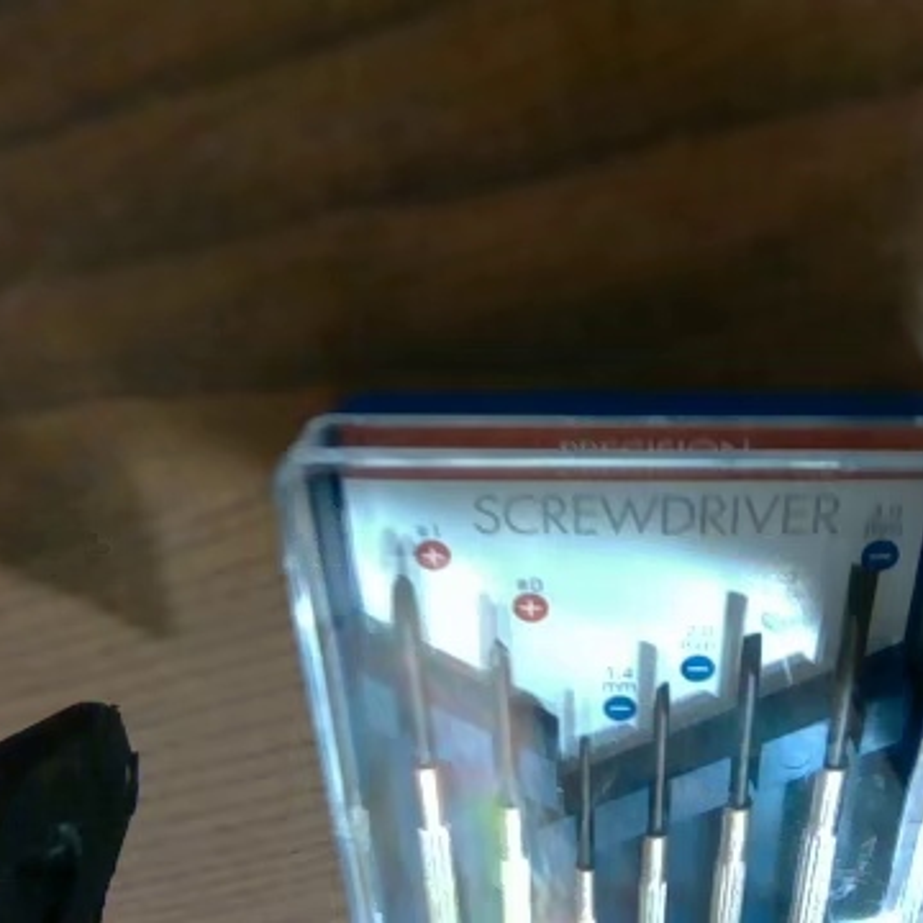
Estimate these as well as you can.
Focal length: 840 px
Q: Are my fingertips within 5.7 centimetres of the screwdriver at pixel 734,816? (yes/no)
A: Yes.
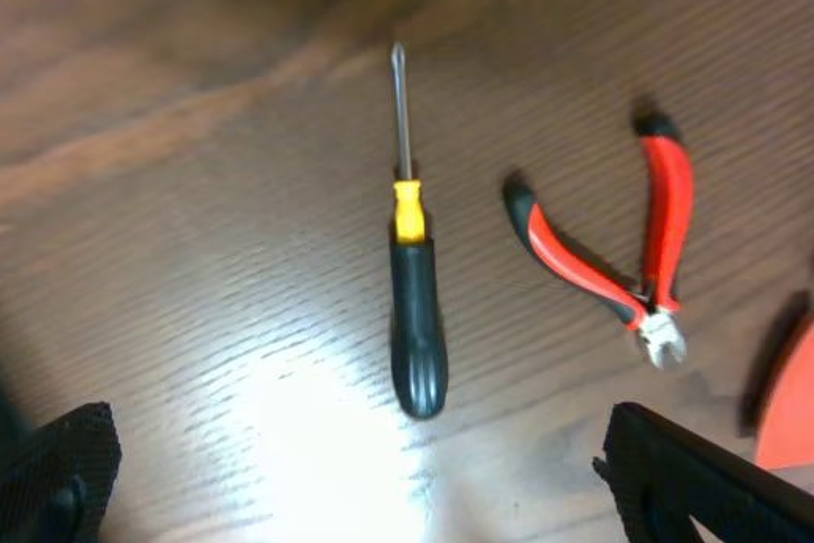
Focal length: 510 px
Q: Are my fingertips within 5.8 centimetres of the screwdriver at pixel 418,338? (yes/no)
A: No.
